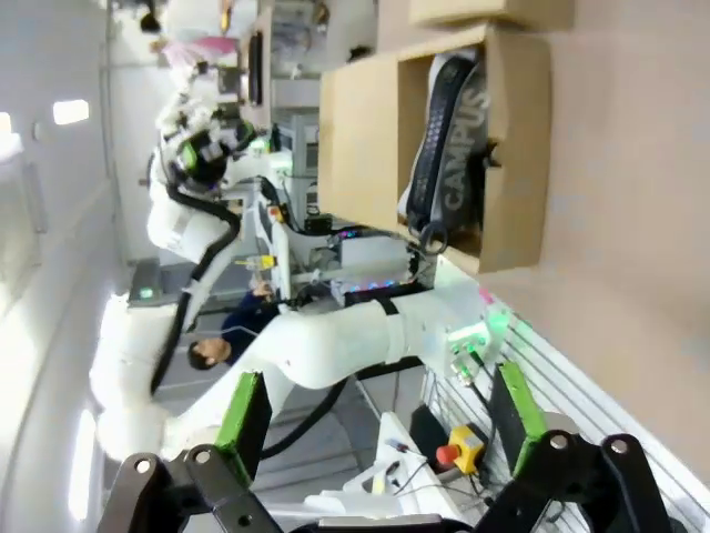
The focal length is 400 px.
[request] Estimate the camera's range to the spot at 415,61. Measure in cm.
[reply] 47.3 cm
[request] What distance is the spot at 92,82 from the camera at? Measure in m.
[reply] 3.657 m
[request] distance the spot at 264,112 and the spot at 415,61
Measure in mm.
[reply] 1604 mm
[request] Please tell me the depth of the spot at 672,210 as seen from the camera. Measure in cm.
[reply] 25.6 cm
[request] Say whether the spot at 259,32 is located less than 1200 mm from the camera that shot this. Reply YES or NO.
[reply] NO
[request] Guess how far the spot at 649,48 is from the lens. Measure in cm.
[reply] 23.5 cm
